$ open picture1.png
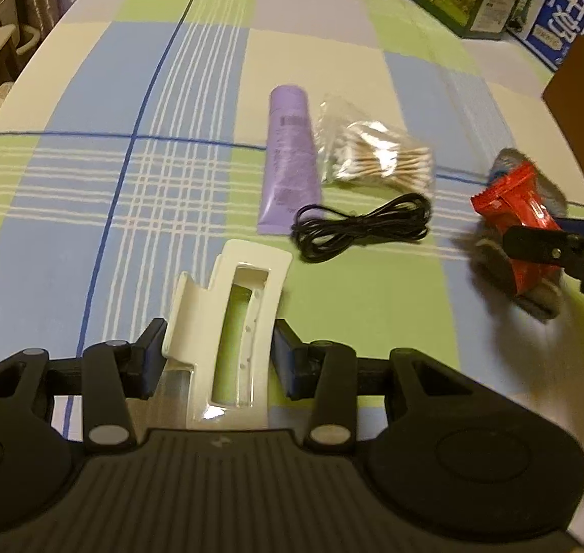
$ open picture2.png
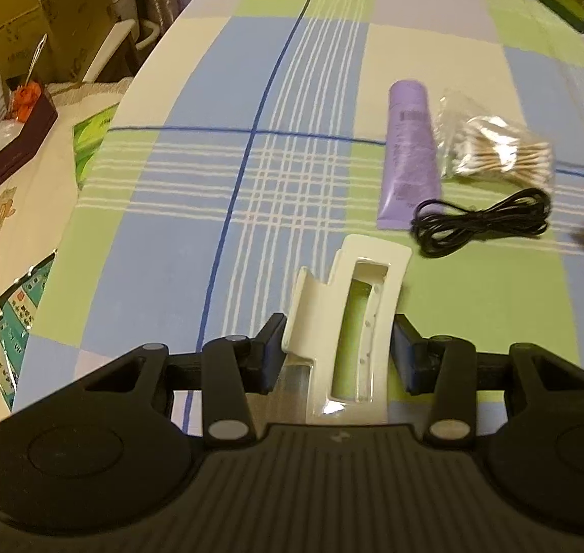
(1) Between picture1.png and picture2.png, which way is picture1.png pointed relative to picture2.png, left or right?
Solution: right
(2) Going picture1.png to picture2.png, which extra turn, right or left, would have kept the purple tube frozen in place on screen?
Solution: right
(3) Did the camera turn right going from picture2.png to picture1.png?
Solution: yes
